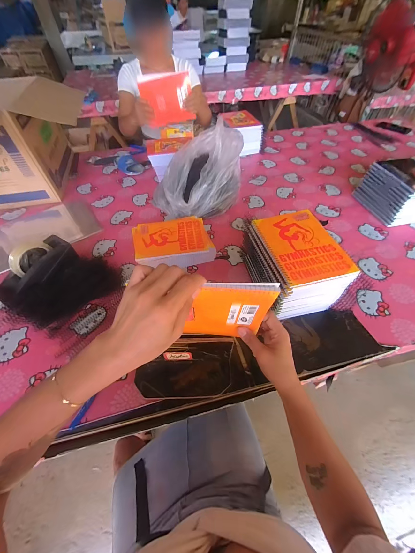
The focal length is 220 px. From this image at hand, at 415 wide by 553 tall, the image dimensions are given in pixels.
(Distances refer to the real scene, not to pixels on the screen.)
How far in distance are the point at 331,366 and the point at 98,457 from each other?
4.234 feet

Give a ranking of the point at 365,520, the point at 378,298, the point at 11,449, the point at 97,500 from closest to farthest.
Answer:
the point at 11,449
the point at 365,520
the point at 378,298
the point at 97,500

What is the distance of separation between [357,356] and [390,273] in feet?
0.962

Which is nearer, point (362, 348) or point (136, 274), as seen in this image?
point (136, 274)

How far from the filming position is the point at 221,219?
0.787 metres

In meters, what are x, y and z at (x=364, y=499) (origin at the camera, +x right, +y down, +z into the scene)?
(0.234, 0.332, 0.325)

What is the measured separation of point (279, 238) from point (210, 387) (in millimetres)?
350

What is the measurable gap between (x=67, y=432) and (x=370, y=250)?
2.934 feet

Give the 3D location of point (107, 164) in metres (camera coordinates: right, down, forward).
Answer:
(-0.484, -0.541, 1.055)

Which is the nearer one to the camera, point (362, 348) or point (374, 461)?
point (362, 348)

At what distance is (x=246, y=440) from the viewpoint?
54.6 centimetres

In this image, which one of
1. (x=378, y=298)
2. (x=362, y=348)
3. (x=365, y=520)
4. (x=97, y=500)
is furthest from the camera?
(x=97, y=500)

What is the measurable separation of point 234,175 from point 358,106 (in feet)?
6.618

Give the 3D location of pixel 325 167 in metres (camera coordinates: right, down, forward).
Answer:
(0.542, -0.501, 1.006)

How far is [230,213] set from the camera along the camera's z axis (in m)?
0.804

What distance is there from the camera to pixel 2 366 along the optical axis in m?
0.488

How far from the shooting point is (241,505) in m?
0.422

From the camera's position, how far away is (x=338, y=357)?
500 millimetres

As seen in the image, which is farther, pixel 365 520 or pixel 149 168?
pixel 149 168

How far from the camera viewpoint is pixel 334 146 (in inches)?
45.50

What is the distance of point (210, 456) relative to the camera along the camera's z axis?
527mm

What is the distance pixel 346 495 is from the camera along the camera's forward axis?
324 millimetres

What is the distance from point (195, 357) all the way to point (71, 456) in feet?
3.902
